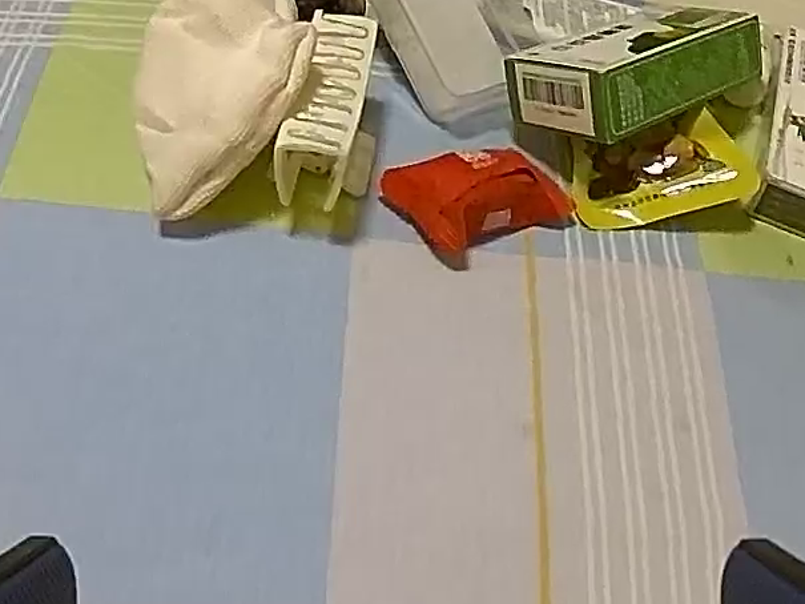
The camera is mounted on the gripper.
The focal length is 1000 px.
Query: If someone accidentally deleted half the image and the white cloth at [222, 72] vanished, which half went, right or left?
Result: Left
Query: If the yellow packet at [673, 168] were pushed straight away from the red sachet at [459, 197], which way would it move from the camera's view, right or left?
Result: Right
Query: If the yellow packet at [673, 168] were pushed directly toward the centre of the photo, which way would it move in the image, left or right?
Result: Left
